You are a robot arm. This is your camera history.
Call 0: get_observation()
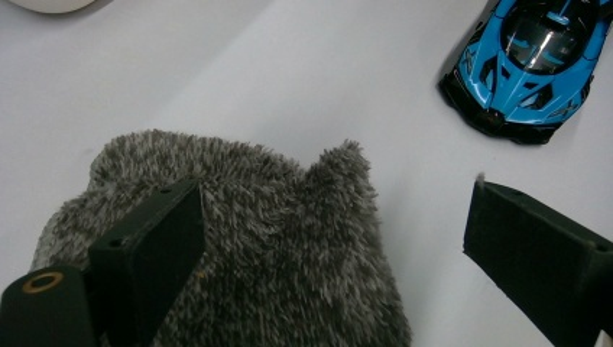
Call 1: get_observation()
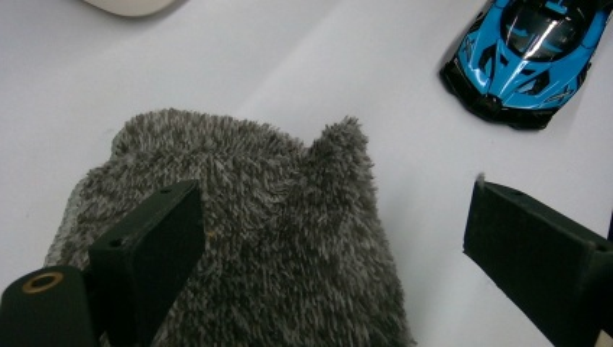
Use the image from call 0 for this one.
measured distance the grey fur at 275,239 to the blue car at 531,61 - 168 mm.
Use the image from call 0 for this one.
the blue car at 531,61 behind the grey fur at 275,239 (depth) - 49 mm.
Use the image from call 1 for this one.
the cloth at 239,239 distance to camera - 121 mm.
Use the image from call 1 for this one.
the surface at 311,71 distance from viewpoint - 197 mm.
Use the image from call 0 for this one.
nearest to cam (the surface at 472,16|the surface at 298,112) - The surface at 298,112.
